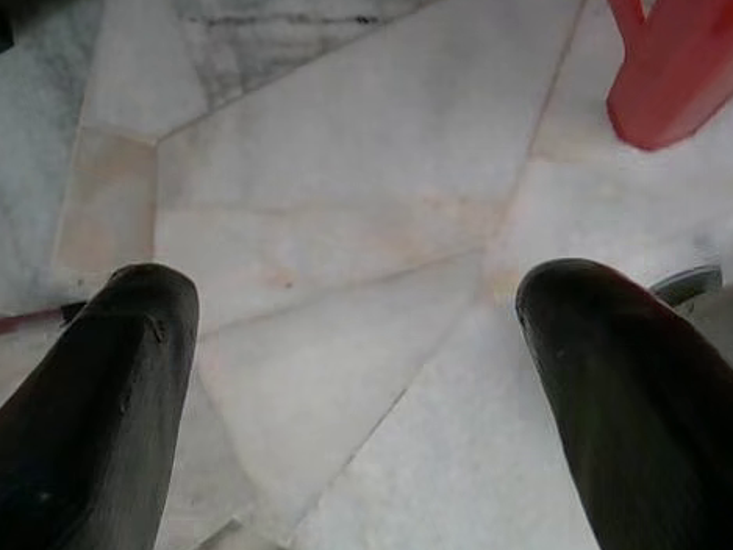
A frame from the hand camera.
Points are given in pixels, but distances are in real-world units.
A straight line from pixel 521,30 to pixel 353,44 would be 171 millimetres long.
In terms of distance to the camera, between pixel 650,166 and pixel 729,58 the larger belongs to pixel 650,166.
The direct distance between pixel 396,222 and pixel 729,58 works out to 326 millimetres.
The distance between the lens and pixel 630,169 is 611 millimetres.
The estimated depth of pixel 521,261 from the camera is 630 millimetres.
